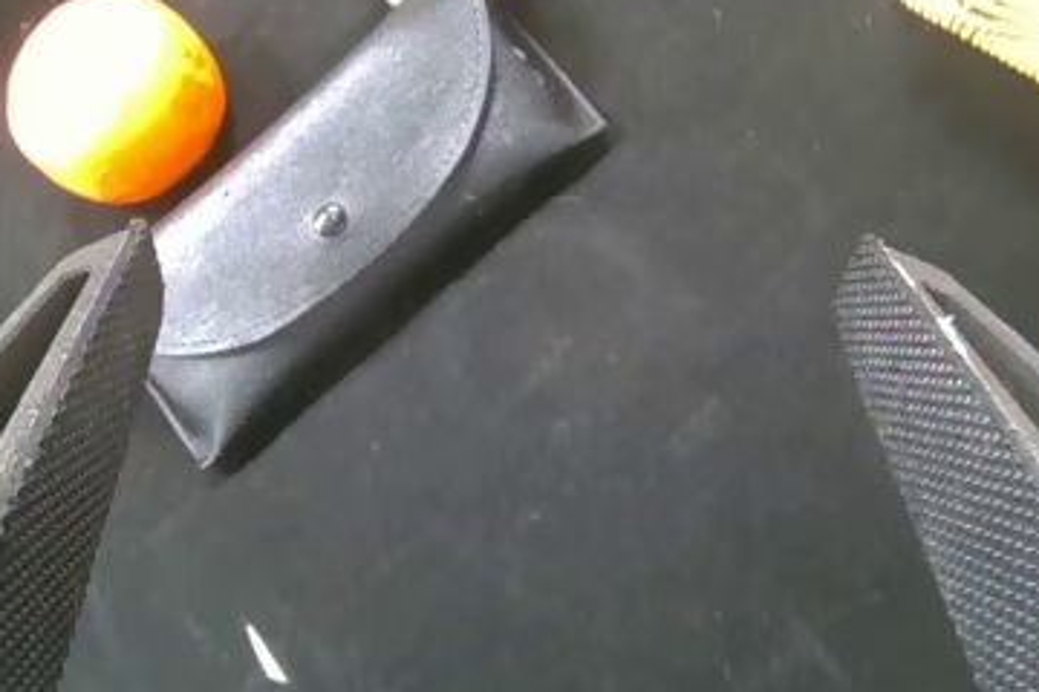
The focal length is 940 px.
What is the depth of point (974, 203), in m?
0.234
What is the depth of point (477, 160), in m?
0.273
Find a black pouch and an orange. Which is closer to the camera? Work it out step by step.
Black pouch: at (365, 211), depth ≈ 27.4 cm
Orange: at (116, 90), depth ≈ 31.4 cm
Compare the depths: 27.4 < 31.4
Closer to the camera: black pouch
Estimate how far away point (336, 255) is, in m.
0.274
